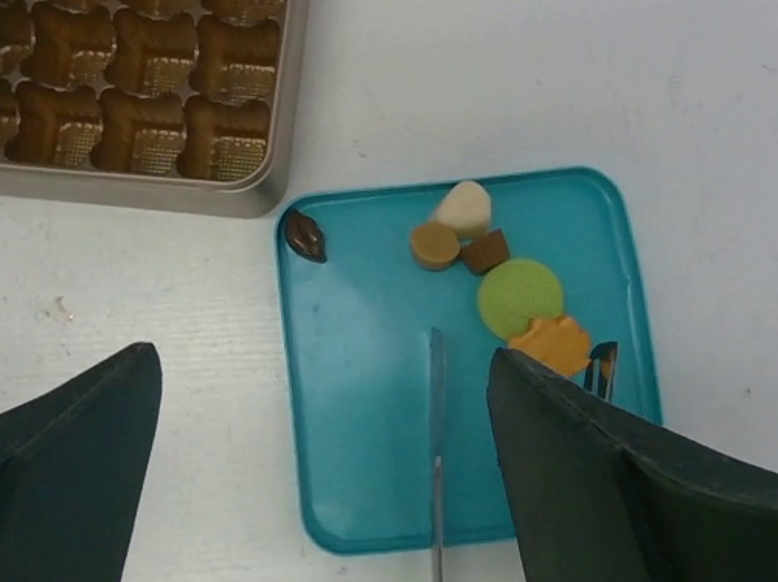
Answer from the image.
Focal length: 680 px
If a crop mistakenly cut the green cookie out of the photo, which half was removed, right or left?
right

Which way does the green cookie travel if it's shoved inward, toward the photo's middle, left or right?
left

